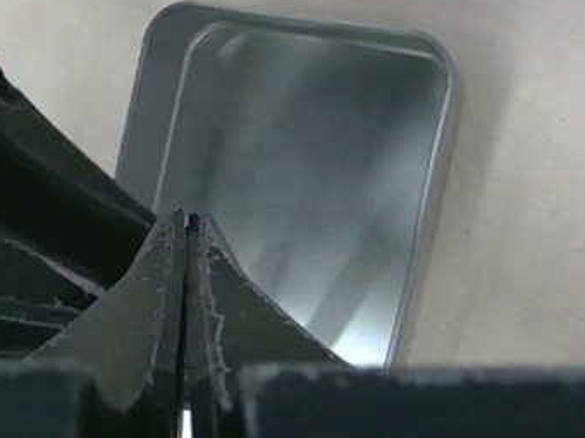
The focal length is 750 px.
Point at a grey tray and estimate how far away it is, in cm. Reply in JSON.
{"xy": [286, 138], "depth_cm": 22.6}
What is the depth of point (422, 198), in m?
0.206
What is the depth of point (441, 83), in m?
0.208
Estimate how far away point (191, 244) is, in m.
0.123
